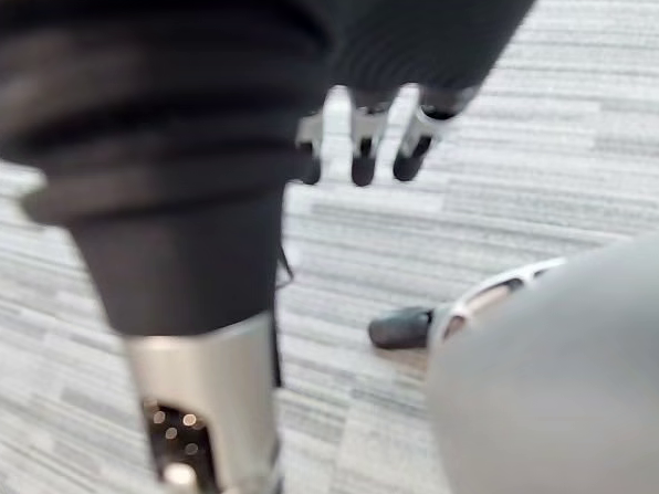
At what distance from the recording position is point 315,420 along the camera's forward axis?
0.552m

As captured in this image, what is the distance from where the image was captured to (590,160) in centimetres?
53.8

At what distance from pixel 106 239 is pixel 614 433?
17.3cm

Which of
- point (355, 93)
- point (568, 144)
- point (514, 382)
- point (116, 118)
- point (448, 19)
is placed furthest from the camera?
point (568, 144)

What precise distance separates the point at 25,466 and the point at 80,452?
0.152 m

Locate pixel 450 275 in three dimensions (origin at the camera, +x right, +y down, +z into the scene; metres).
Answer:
(0.196, 0.047, 0.549)

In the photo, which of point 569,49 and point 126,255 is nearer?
point 126,255

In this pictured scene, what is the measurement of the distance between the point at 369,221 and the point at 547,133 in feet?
1.025

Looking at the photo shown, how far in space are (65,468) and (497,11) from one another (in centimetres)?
89.0

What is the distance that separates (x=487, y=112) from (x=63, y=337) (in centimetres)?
93.2

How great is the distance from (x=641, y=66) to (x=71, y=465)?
1.219m

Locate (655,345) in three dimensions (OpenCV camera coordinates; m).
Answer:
(0.116, 0.035, 0.121)

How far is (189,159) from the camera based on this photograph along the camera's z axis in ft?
0.136

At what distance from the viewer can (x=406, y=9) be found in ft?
0.205

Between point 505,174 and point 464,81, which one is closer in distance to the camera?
point 464,81

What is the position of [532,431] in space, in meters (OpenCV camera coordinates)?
(0.091, 0.083, 0.150)

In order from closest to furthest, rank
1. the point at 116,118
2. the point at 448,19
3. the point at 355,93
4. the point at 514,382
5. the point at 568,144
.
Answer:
the point at 116,118 < the point at 448,19 < the point at 355,93 < the point at 514,382 < the point at 568,144

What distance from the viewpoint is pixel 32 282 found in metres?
0.719

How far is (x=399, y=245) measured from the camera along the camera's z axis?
0.579 metres

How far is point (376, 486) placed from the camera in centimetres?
51.3

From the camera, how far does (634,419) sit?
4.70 inches

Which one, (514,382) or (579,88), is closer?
(514,382)

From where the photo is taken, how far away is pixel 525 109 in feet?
1.879
